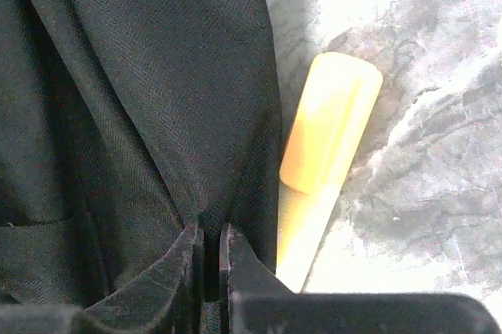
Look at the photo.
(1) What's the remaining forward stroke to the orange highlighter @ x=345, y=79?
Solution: About 1.2 in.
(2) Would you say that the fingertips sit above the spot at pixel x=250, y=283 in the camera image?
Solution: Yes.
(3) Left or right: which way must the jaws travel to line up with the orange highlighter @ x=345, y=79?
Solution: The orange highlighter @ x=345, y=79? right.
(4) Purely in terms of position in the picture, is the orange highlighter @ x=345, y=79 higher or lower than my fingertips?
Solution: The orange highlighter @ x=345, y=79 is higher in the picture.
